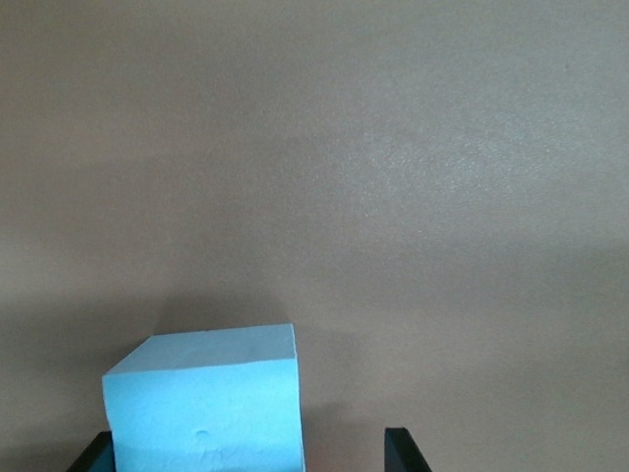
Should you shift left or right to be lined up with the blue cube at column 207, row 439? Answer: left
